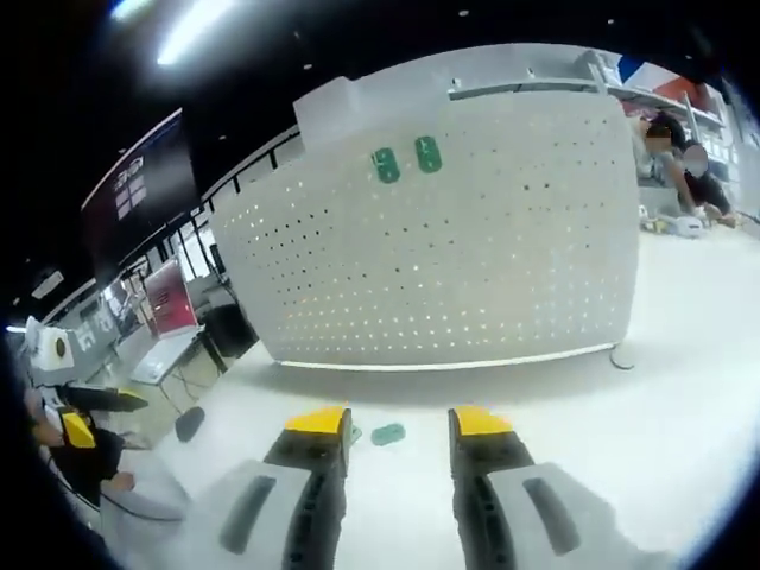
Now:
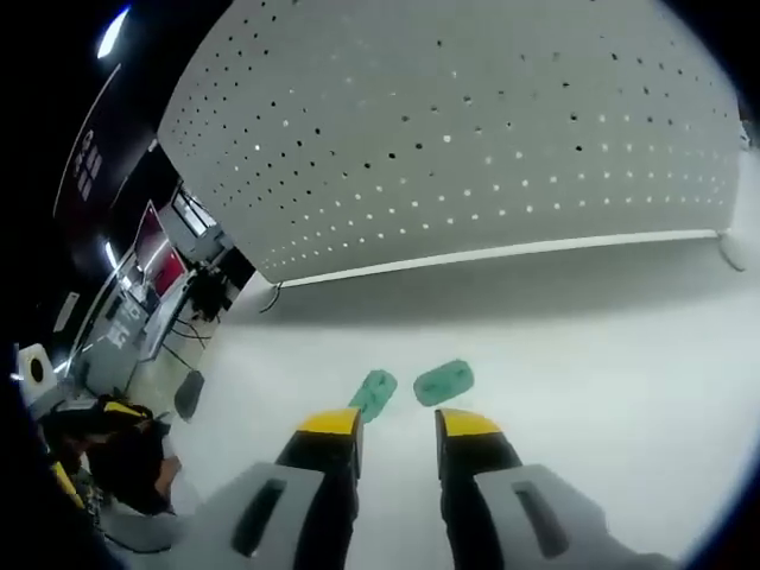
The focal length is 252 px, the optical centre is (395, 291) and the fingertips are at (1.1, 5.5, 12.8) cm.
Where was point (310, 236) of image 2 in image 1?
[309, 327]
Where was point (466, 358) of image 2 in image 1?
[402, 423]
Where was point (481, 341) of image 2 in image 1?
[416, 415]
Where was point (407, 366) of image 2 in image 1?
[367, 424]
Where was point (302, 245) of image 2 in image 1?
[301, 333]
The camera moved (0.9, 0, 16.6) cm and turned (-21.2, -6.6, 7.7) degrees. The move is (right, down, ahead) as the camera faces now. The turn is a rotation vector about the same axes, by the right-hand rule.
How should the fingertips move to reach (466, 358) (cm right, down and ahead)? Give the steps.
Match in image 1: (402, 423)
Lens distortion: too large to triangulate
Depth by eye ≈ 18.3 cm
Right of the camera ≈ 5.5 cm
Down from the camera ≈ 5.1 cm
From the fingertips = (right, down, depth) − fingertips = (5.5, 5.1, 18.3) − (1.1, 5.5, 12.8) = (4.4, -0.4, 5.5) cm
Is that point where the fingertips would close? no
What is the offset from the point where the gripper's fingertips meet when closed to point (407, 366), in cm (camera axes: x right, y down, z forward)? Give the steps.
Match in image 1: (367, 424)
Lens distortion: too large to triangulate
Depth by eye ≈ 20.2 cm
Right of the camera ≈ 1.0 cm
Down from the camera ≈ 6.2 cm
From the fingertips = (right, down, depth) − fingertips = (1.0, 6.2, 20.2) − (1.1, 5.5, 12.8) = (-0.1, 0.7, 7.4) cm
Is that point where the fingertips would close? no
